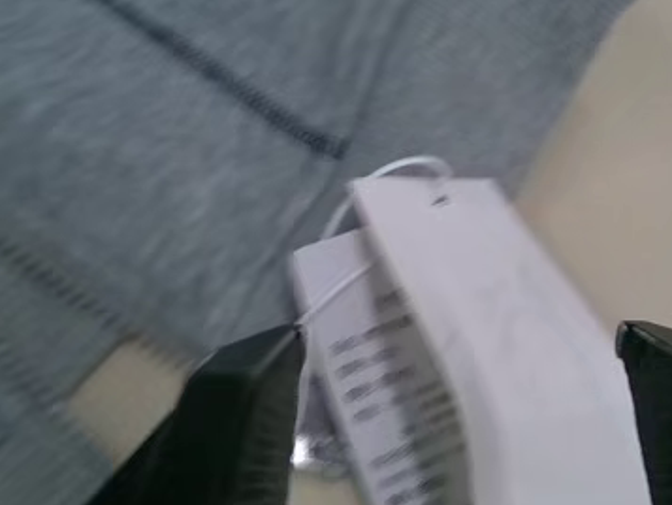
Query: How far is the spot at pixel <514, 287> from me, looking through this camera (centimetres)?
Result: 15.6 centimetres
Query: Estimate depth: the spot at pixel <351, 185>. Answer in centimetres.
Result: 15.5 centimetres
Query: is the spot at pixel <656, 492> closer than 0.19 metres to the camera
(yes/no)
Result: yes
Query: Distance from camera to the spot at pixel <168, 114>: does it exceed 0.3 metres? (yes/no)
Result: no
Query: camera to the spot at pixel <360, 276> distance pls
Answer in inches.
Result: 6.2 inches
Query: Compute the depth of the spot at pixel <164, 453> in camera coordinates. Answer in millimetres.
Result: 69 millimetres
